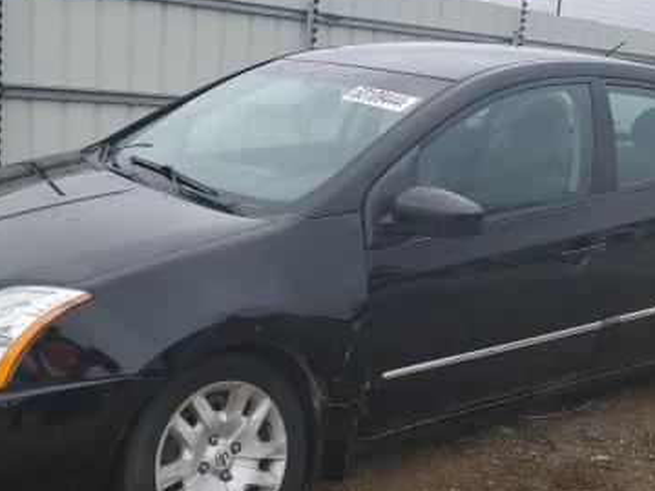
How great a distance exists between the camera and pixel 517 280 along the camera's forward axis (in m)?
3.62

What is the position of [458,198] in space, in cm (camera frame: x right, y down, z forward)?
(43, -15, 326)

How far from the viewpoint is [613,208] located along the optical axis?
399 cm

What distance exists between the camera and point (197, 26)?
9585 mm

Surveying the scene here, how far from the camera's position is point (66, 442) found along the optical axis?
8.70 ft

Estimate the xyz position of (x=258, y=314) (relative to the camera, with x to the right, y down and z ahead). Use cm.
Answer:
(-20, 20, 294)

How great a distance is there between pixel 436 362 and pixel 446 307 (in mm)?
195

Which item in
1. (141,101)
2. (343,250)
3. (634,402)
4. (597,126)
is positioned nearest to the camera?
(343,250)

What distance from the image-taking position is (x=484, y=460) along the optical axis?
3961 mm

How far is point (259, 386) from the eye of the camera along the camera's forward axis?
118 inches

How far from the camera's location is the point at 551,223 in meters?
3.77

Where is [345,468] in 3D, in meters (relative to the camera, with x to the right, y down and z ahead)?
(0.06, 0.74, 3.31)

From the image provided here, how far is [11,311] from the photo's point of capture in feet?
8.79

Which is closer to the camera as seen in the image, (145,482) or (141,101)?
(145,482)

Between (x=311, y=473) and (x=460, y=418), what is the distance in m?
0.68

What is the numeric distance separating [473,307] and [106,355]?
1.38 meters

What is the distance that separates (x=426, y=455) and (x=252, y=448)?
1.16 m

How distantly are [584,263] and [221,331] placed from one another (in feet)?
5.38

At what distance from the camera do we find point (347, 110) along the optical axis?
12.2 ft

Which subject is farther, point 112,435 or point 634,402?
point 634,402

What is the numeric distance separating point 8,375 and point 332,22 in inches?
325

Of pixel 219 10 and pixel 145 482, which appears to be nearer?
pixel 145 482

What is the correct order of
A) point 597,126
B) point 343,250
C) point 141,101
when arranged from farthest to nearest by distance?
point 141,101 → point 597,126 → point 343,250
